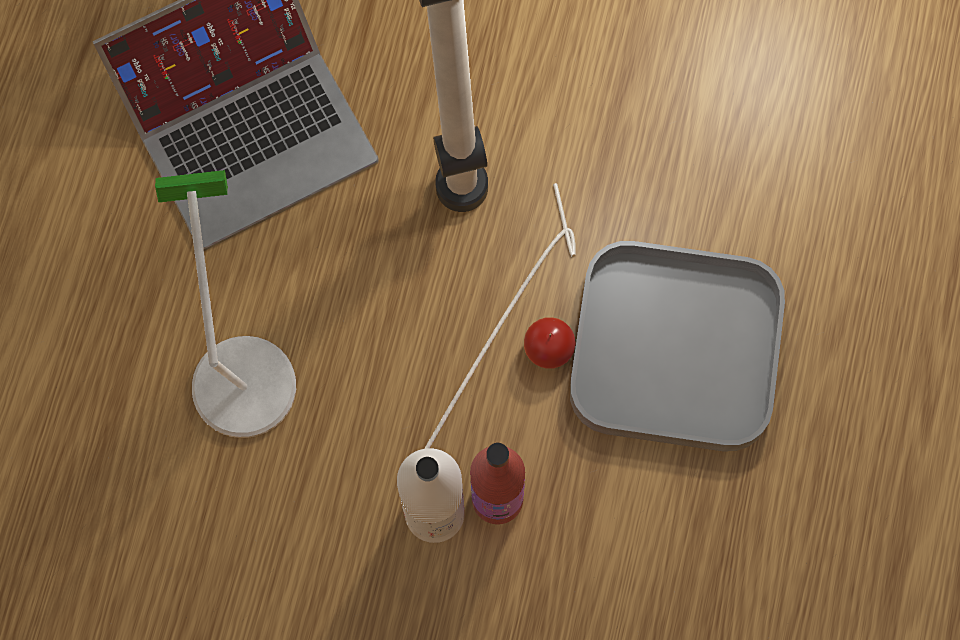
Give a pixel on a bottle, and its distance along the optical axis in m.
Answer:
(497, 484), 2.546 m

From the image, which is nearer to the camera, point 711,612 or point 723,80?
point 711,612

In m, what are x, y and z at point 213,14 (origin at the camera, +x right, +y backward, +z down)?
(-0.404, -2.844, -0.463)

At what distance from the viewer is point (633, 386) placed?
2.806 metres

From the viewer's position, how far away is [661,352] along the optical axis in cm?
282.1

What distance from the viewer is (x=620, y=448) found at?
9.128 ft

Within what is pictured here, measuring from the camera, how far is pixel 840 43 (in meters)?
2.969

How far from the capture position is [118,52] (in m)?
2.815

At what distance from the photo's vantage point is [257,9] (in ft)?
9.413

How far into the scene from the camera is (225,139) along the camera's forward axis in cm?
291.7

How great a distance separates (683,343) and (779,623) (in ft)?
1.437

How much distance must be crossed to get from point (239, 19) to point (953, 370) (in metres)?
1.203

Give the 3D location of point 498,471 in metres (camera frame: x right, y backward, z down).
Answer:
(0.025, -2.509, 0.203)

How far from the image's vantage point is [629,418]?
279.2 centimetres

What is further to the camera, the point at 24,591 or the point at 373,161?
the point at 373,161

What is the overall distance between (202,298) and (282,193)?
1.587 ft

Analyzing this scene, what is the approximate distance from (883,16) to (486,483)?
3.410 feet

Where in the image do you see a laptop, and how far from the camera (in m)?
(236, 106), 2.934 m
